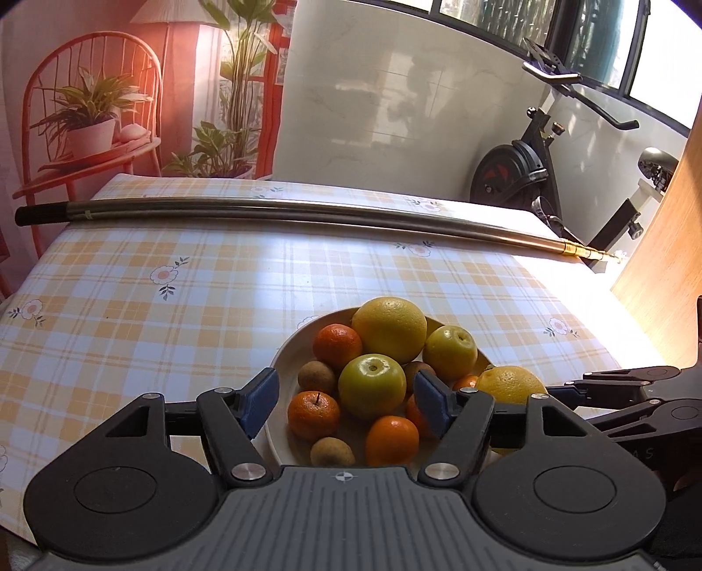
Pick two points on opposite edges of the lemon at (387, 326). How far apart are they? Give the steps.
True size ~ 6.1 cm
Edge pixels: (353, 315), (425, 339)
Size in the image = sqrt((425 - 353)**2 + (339 - 315)**2) = 76 px
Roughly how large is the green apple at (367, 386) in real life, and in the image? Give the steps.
True size ~ 4.6 cm
Edge pixels: (339, 393), (405, 379)
Size in the image = sqrt((405 - 339)**2 + (393 - 379)**2) = 67 px
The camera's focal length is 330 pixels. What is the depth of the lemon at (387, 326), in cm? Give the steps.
Distance from the camera = focal length * true size / size in the image = 330 * 6.1 / 76 = 26.5 cm
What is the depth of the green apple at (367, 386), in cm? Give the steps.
Distance from the camera = focal length * true size / size in the image = 330 * 4.6 / 67 = 22.7 cm
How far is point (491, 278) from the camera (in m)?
0.422
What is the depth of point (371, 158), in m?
1.478
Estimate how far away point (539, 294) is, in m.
0.415
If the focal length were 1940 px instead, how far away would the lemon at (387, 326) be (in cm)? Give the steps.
Distance from the camera = focal length * true size / size in the image = 1940 * 6.1 / 76 = 155.7 cm
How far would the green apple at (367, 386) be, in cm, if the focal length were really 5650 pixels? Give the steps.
Distance from the camera = focal length * true size / size in the image = 5650 * 4.6 / 67 = 387.9 cm
